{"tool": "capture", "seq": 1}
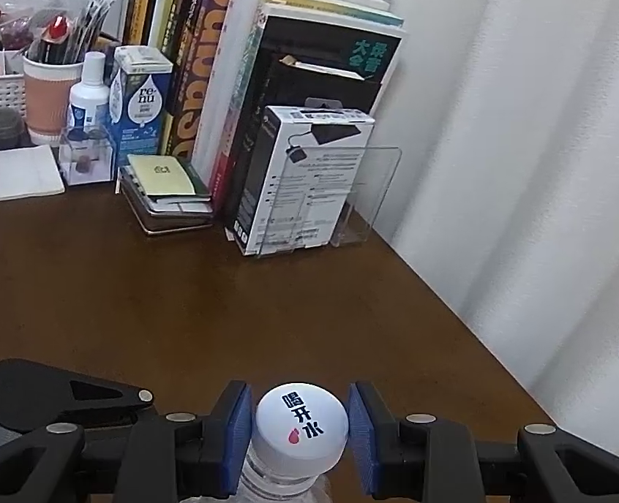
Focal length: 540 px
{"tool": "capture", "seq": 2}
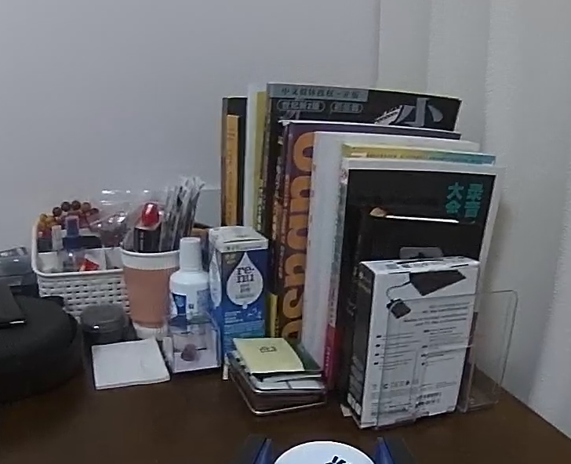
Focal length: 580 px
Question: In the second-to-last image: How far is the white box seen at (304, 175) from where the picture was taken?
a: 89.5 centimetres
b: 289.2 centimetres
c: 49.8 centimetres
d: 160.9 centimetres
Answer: c

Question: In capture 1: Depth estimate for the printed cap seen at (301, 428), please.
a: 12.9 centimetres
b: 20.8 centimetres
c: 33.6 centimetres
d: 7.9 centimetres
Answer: a

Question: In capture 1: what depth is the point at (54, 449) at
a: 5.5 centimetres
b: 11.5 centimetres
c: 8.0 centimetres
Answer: c

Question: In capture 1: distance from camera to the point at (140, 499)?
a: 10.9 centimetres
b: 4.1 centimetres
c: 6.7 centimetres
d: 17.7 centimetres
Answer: c

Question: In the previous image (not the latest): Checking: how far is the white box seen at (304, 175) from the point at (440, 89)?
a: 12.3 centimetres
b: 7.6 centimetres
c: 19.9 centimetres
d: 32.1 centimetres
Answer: c

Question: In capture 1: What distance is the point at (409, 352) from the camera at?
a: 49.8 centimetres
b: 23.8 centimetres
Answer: a

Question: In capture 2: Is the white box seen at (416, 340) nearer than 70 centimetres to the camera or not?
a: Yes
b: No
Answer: a

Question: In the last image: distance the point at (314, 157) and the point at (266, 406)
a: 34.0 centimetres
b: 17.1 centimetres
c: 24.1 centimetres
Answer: c

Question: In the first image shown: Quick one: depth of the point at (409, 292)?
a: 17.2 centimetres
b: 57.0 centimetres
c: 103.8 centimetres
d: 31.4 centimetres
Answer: b

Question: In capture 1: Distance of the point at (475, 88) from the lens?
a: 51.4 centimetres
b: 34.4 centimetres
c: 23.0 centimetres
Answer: a

